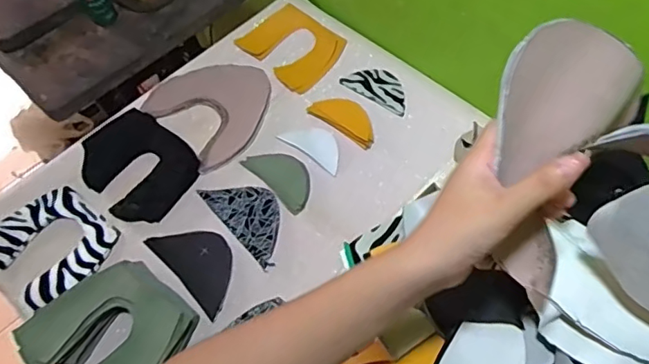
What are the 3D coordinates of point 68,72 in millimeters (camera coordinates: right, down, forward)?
(-402, -177, 911)

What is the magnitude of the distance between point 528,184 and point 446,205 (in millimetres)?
52

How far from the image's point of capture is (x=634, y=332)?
1.278 feet

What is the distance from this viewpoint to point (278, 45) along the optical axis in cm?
86.0

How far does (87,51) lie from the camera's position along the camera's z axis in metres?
0.923

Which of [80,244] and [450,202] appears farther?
[80,244]

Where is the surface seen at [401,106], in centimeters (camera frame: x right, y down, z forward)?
(11.6, -11.3, 77.6)

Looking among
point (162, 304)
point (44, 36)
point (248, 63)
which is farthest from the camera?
point (44, 36)

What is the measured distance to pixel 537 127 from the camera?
326 millimetres

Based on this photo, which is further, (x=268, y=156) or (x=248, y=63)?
(x=248, y=63)

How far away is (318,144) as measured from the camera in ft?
2.499

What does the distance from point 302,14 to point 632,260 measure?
663 millimetres

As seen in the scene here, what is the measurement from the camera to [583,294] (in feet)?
1.315

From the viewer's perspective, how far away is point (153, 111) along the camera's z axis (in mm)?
816

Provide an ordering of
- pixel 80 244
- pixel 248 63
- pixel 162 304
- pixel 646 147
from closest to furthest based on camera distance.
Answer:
pixel 646 147
pixel 162 304
pixel 80 244
pixel 248 63

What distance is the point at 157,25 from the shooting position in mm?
920

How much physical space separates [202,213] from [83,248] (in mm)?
150

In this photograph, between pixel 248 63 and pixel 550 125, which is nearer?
pixel 550 125

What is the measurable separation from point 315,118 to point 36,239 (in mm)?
396

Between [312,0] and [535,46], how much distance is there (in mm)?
679

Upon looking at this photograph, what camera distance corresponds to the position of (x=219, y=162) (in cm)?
77.1

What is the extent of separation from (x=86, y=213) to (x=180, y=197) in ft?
0.419

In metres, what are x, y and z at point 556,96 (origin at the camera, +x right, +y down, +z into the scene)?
(0.148, -0.055, 0.321)
